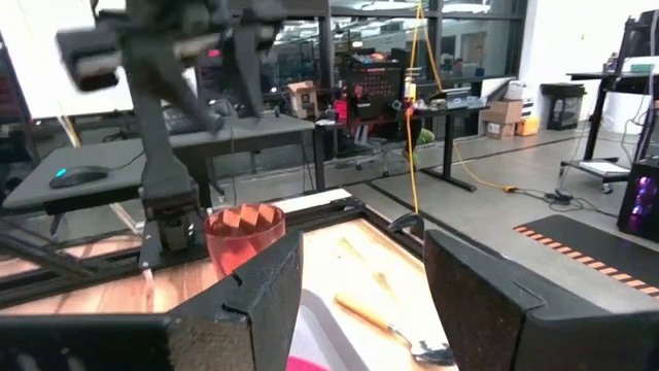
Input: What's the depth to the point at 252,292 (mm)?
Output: approx. 65 millimeters
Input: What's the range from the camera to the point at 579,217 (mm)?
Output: approx. 2571 millimeters
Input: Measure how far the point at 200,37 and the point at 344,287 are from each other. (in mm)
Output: approx. 382 millimeters
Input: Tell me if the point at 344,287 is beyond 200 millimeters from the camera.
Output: yes
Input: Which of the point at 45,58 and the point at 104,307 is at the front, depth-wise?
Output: the point at 104,307
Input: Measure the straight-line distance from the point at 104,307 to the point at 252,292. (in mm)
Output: approx. 550 millimeters
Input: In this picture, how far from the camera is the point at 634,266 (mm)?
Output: approx. 1960 millimeters
